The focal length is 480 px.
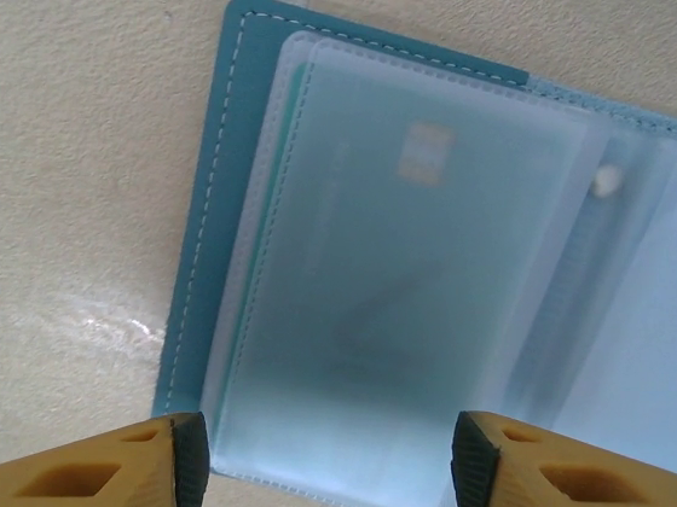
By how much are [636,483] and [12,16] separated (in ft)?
0.433

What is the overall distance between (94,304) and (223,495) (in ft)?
0.191

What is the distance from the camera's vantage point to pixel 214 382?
104mm

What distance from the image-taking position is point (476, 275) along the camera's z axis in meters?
0.100

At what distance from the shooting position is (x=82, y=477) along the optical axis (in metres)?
0.071

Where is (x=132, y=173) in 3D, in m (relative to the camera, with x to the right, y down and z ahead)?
(-0.043, -0.017, 0.099)

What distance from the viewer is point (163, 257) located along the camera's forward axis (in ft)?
0.340

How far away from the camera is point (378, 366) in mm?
104

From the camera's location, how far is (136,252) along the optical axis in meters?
0.103

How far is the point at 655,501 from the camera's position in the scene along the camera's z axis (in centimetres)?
6.1

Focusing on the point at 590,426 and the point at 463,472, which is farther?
the point at 590,426

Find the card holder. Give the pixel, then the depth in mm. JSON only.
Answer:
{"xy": [200, 254], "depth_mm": 98}

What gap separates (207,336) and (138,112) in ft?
0.159

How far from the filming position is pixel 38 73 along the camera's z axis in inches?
3.69

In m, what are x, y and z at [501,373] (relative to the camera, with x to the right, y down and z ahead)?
(0.036, 0.027, 0.106)

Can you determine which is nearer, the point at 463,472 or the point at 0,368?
the point at 463,472

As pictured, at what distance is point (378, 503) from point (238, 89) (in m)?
0.099
